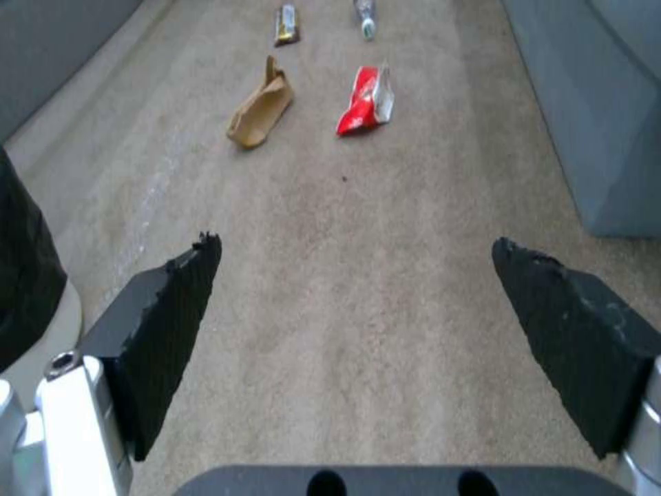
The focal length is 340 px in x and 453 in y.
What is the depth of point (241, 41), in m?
0.970
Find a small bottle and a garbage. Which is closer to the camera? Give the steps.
Small bottle: pixel (365, 23), depth ~ 83.0 cm
Garbage: pixel (372, 97), depth ~ 62.8 cm
Depths: 62.8 < 83.0
Answer: garbage
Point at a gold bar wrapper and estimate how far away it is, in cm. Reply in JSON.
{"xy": [288, 29], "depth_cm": 92.5}
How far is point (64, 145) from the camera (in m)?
0.808
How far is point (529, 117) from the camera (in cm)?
61.4
